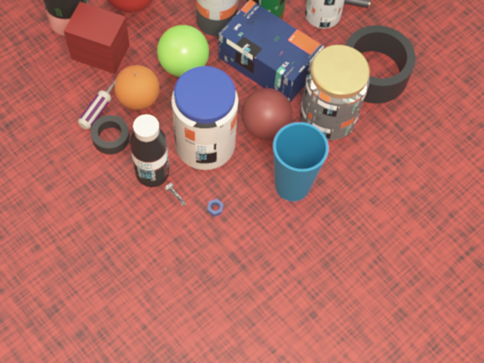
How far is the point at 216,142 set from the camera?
1.055 m

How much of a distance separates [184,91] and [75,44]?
0.739 ft

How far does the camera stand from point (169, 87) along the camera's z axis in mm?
1178

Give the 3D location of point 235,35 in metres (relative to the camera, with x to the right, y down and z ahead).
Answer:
(-0.009, -0.199, 1.145)

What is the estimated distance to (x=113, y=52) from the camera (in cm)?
114.6

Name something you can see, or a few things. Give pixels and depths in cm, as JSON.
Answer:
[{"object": "jar", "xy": [335, 91], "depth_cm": 104.1}, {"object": "box", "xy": [267, 50], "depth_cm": 113.7}]

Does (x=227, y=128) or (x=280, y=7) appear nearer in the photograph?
(x=227, y=128)

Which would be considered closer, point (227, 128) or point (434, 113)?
point (227, 128)

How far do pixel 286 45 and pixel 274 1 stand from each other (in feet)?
0.246

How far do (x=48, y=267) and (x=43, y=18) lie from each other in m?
0.385

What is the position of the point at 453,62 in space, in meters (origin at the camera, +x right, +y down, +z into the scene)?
(0.307, -0.173, 1.214)

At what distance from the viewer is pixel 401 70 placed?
3.916 ft

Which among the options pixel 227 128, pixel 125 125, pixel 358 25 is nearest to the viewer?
pixel 227 128

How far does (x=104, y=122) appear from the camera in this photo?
113.1 cm

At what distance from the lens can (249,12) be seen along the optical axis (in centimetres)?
116.3

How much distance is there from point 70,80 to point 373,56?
43.6cm

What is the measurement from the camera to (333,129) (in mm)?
1118

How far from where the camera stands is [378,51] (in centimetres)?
121.4
